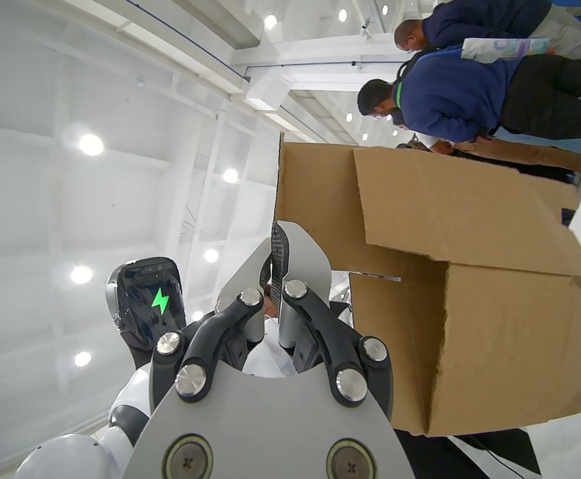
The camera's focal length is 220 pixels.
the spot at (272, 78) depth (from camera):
2.9 m
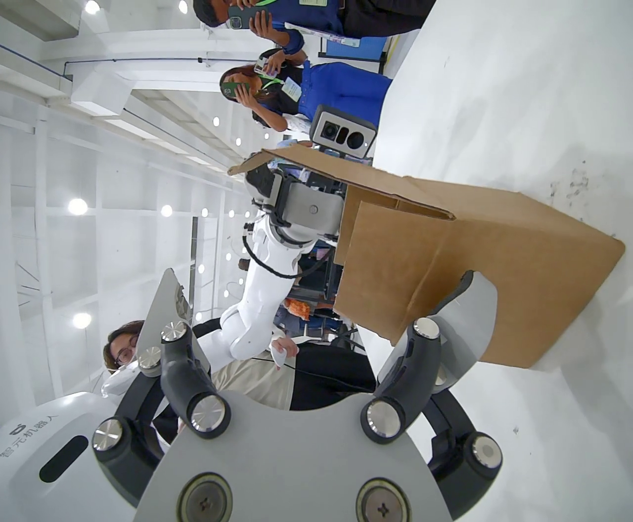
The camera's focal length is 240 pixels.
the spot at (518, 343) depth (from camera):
0.1 m
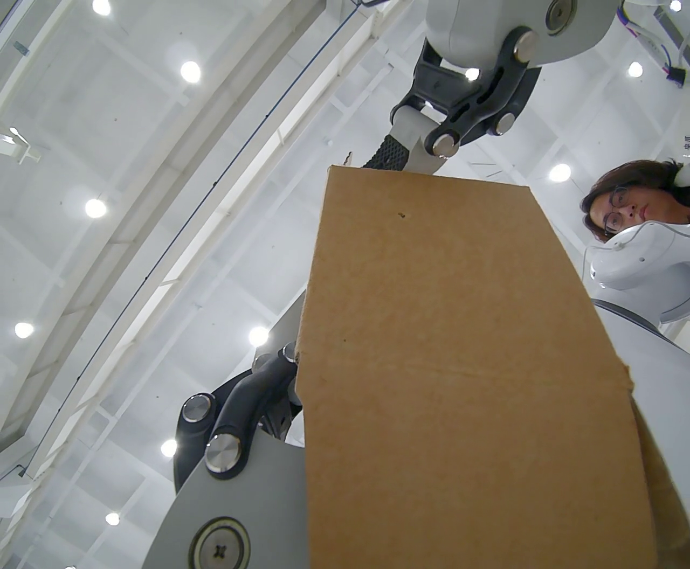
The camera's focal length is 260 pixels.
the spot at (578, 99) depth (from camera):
2.9 m
